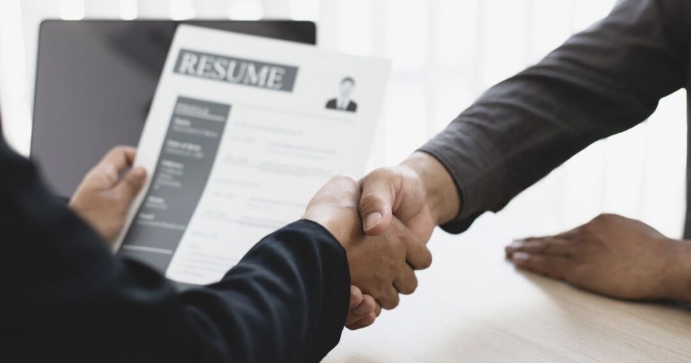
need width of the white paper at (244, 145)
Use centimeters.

20.2

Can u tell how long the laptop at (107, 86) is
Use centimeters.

32.9

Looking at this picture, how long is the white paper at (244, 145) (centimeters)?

29.2

